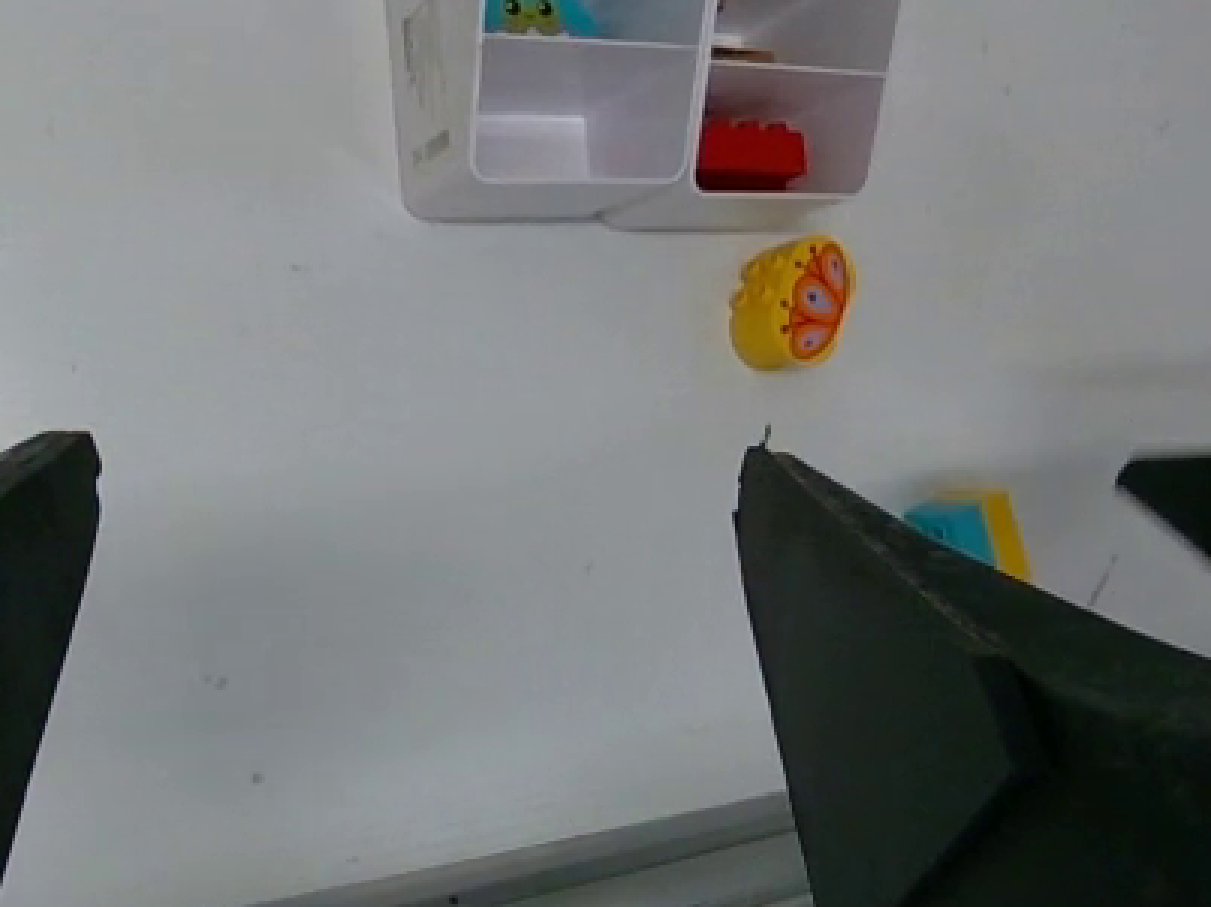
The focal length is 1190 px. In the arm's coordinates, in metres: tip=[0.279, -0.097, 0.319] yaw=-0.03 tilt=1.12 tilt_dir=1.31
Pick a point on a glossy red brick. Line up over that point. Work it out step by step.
Glossy red brick: pixel (751, 152)
Spot straight below the gripper: (82, 522)
Error right in the image ≈ 0.253 m
Error up in the image ≈ 0.159 m
Image right, in the arm's axes = (cos(yaw), sin(yaw)) = (cos(-0.03), sin(-0.03)) = (1.000, -0.030)
Image up, in the arm's axes = (-sin(yaw), cos(yaw)) = (0.030, 1.000)
Move = error right * image right + error up * image up = 0.253 * (1.000, -0.030) + 0.159 * (0.030, 1.000) = (0.258, 0.151) m
Target = tip + move = (0.279, -0.097) + (0.258, 0.151) = (0.537, 0.054) m
Distance to move = sqrt(0.258^2 + 0.151^2) = 0.299 m
Lined up to begin with (within 0.02 m)? 0.299 >= 0.02, so no
